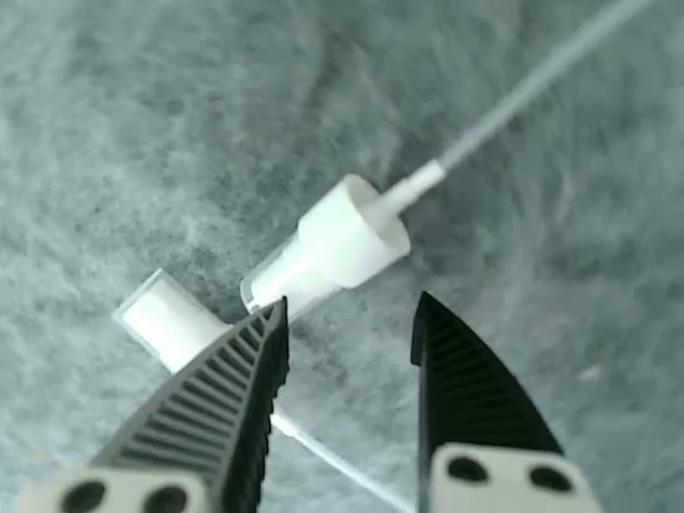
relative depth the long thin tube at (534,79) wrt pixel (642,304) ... -1.0 inches
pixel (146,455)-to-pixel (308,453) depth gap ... 4.2 inches
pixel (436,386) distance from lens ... 3.8 inches
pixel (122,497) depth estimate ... 2.8 inches
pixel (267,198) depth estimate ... 6.0 inches
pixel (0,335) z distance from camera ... 7.0 inches
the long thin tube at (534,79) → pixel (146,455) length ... 5.1 inches
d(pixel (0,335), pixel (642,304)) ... 8.9 inches
